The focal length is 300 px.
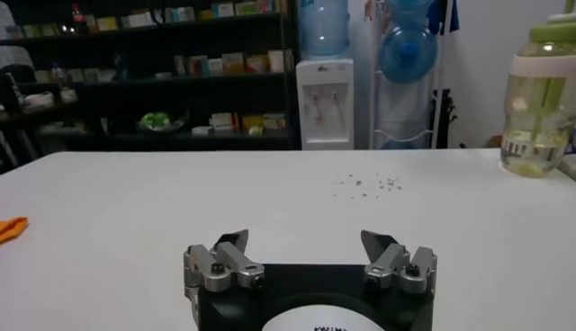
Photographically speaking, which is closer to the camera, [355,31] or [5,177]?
[5,177]

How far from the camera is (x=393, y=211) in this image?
43.7cm

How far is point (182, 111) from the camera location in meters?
2.191

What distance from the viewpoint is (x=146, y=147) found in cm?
233.4

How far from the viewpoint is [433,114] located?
1735 millimetres

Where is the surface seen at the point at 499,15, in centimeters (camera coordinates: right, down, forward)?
(108.4, -79.7, 154.1)

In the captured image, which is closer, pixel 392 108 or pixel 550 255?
pixel 550 255

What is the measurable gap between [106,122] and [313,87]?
166.6cm

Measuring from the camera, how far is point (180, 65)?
1981 millimetres

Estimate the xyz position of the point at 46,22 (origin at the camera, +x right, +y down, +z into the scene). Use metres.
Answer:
(-1.769, -1.051, 2.136)

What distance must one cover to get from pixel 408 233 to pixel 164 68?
2.172 m

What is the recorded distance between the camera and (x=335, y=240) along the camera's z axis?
1.285ft

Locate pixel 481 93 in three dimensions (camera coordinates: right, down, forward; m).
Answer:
(1.101, -0.431, 1.707)

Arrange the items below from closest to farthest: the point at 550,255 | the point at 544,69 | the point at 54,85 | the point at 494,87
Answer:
the point at 550,255
the point at 544,69
the point at 494,87
the point at 54,85

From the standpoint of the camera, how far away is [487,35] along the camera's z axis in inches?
62.51

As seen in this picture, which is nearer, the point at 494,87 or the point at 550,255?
the point at 550,255

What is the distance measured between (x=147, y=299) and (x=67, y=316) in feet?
0.271

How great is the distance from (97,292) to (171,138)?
175.7 cm

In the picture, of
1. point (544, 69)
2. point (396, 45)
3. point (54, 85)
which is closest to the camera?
point (544, 69)

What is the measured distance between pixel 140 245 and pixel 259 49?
5.690ft

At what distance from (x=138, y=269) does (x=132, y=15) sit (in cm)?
194.4

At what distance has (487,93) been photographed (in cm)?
170.1

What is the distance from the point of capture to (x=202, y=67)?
193.8 cm
